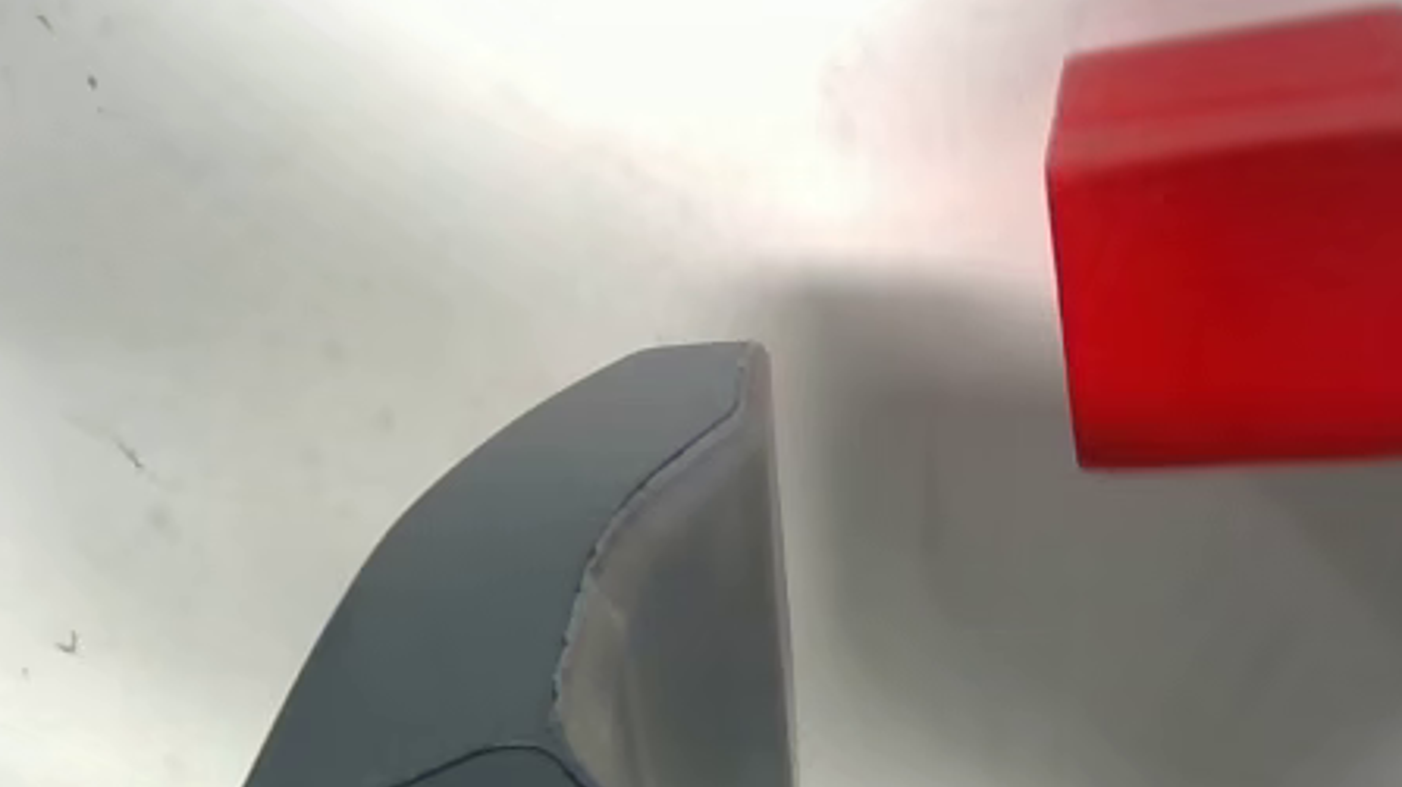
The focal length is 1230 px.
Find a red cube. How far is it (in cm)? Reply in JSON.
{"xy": [1256, 236], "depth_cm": 12.9}
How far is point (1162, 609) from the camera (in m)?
0.206
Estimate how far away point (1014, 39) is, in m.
0.160
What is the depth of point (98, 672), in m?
0.302
